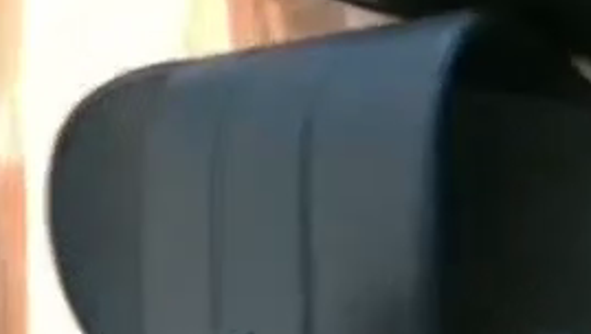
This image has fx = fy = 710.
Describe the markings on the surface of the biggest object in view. Thin, dark, roughly vertical lines run down its surface, dividing it into bands.
Distance of the point near column 587, row 255 from the lens, in cm? Round it. About 12 centimeters
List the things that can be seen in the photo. Dark blue-grey rounded object, black shapes on the right, bright white and orange-brown background
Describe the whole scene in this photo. A blurry close-up shows a dark blue-grey object with a rounded left side filling much of the frame. Very dark areas lie along the right side and at the upper right. The background on the left is bright white with orange-brown patches.
